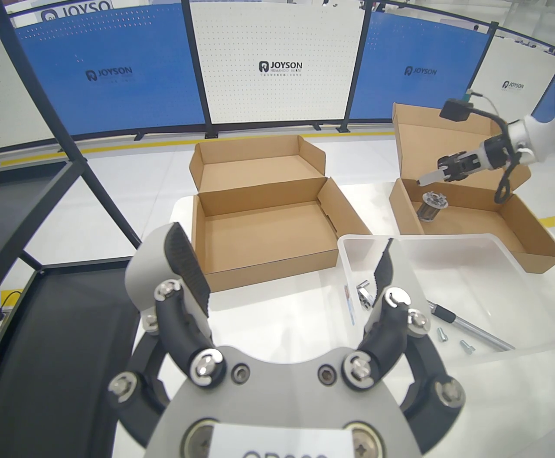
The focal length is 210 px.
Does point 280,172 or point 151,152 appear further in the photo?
point 151,152

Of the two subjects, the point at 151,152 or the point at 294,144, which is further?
the point at 151,152

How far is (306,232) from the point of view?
0.483m

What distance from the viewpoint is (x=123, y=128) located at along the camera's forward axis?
6.035 ft

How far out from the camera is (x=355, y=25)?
1.575 m

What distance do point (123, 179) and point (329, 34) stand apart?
79.91 inches

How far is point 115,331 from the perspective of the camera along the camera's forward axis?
489 millimetres

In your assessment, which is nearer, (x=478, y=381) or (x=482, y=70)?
(x=478, y=381)

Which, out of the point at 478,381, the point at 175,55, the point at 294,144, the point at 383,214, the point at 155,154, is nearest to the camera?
the point at 478,381

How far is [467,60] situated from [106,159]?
358.8cm

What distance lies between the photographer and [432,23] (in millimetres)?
1602

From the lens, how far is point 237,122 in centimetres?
198.8

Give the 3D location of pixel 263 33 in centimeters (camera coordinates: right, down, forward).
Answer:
(-7.4, -152.0, 153.9)

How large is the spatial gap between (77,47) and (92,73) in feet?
0.627

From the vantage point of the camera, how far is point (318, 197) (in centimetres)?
55.6

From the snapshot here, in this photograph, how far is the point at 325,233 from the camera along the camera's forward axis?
1.580 feet

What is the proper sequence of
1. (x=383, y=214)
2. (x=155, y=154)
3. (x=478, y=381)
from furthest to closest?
1. (x=155, y=154)
2. (x=383, y=214)
3. (x=478, y=381)

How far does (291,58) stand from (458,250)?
1.976m

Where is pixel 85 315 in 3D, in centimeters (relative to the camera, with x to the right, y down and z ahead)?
(-49.4, 22.7, 51.6)

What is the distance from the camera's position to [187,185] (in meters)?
1.540

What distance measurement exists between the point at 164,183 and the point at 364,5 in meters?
2.097

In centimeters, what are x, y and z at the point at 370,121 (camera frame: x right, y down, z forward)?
(106.7, -116.8, 221.9)

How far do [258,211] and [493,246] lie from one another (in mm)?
475
